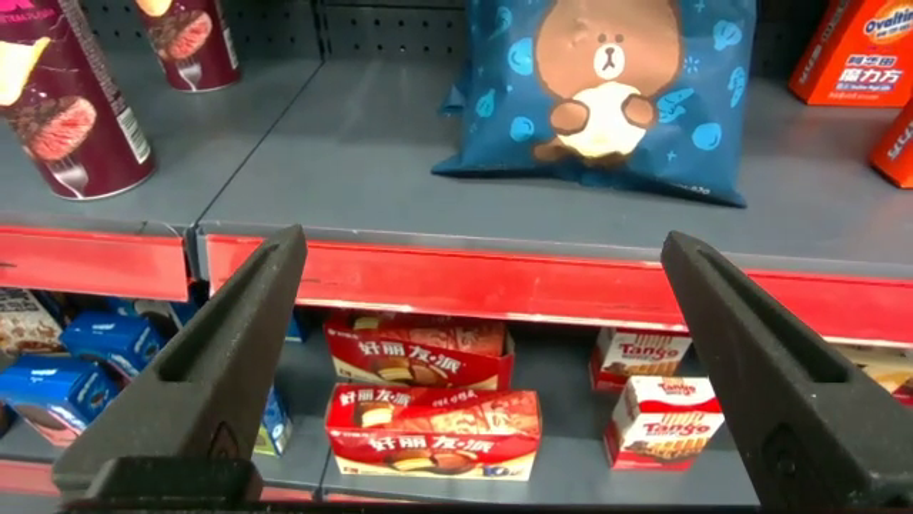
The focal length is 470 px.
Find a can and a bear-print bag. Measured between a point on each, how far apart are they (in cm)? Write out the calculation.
Can: at (186, 23), depth: about 41.5 cm
Bear-print bag: at (607, 83), depth: about 27.0 cm
Gap in the image plane: about 34.4 cm
Depth gap = 41.5 - 27.0 = 14.5 cm
Straight-line distance = sqrt(gap in the image plane^2 + depth gap^2) = sqrt(34.4^2 + 14.5^2) = 37.3 cm
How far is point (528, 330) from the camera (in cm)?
73.4
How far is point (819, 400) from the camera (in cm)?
7.2
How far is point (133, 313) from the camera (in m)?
0.679
